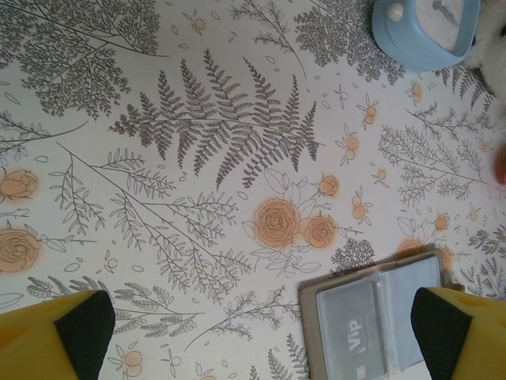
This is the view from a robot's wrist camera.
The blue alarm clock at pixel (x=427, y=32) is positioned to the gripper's right.
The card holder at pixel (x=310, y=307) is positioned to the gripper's right.
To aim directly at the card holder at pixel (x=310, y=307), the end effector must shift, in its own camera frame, down.
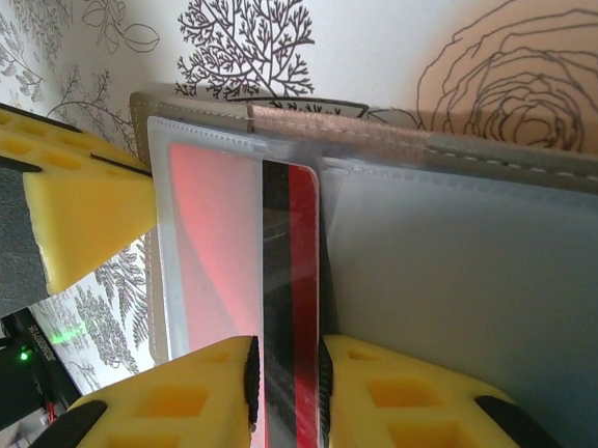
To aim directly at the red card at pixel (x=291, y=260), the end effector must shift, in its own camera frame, up.
